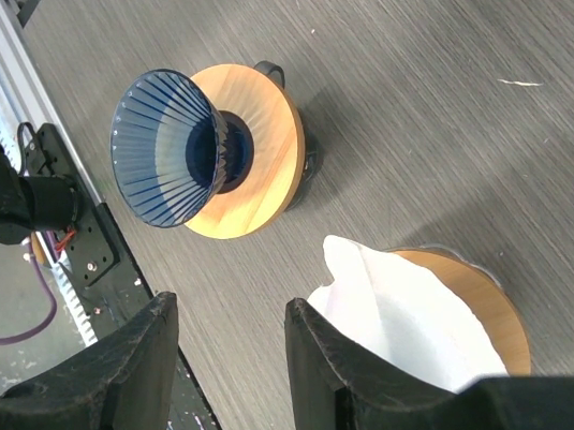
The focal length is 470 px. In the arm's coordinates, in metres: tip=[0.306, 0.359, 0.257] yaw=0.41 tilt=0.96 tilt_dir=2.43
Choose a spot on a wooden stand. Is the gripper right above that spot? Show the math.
Wooden stand: pixel (468, 282)
Spot straight below the gripper: (401, 258)
Gap right in the image ≈ 0.057 m
Gap up in the image ≈ -0.005 m
Image right, in the arm's axes = (cos(yaw), sin(yaw)) = (cos(0.41), sin(0.41)) = (0.917, 0.399)
Image up, in the arm's axes = (-sin(yaw), cos(yaw)) = (-0.399, 0.917)
Move = gap right × image right + gap up × image up = 0.057 × (0.917, 0.399) + (-0.005) × (-0.399, 0.917) = (0.054, 0.018) m
Target = tip + move = (0.306, 0.359) + (0.054, 0.018) = (0.360, 0.377) m
Distance to move = √(0.054² + 0.018²) = 0.057 m
Lined up (within 0.02 m)? 0.057 ≥ 0.02, so no
